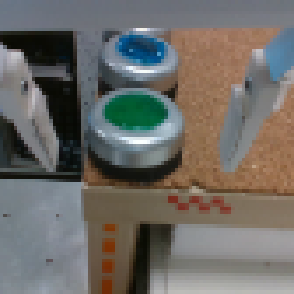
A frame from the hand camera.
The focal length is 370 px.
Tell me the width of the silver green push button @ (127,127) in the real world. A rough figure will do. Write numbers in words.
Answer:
six centimetres
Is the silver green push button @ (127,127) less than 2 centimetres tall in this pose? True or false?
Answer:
false
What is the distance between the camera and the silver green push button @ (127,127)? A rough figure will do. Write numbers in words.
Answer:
twenty-four centimetres
